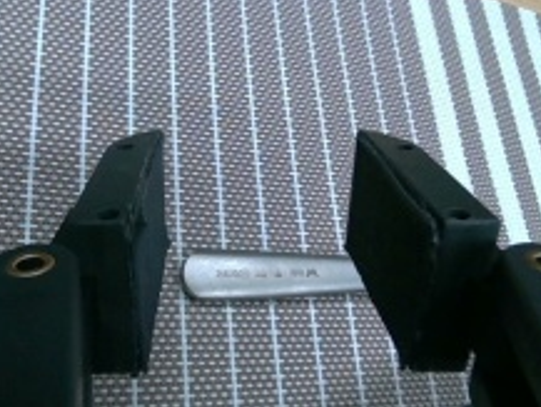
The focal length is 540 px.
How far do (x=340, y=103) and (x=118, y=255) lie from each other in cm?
12.5

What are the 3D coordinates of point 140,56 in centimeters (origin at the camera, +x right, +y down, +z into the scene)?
(-3.9, -4.4, 15.8)

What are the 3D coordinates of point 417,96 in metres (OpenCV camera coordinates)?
(0.054, -0.040, 0.206)

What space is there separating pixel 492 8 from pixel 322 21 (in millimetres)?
99

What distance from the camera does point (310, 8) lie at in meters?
0.197

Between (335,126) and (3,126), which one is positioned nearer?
(3,126)

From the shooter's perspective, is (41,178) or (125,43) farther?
(125,43)

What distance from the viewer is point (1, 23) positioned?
14.1 cm

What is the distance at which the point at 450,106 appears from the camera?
213 millimetres

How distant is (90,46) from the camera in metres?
0.151

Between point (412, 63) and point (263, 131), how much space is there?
78 mm

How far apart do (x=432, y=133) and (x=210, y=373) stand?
12.1 cm

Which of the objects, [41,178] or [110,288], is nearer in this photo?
[110,288]

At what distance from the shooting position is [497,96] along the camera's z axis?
0.229 meters

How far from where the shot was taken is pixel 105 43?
154 millimetres

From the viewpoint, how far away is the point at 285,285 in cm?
15.0

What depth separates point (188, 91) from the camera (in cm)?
16.1

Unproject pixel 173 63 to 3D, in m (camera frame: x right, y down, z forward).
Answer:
(-0.030, -0.042, 0.162)

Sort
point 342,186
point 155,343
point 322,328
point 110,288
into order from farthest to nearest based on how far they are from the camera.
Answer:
1. point 342,186
2. point 322,328
3. point 155,343
4. point 110,288

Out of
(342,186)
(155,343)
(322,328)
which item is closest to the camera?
(155,343)

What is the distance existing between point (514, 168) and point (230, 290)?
13.4 centimetres

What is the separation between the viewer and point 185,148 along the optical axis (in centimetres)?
15.4

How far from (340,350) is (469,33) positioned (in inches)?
6.07
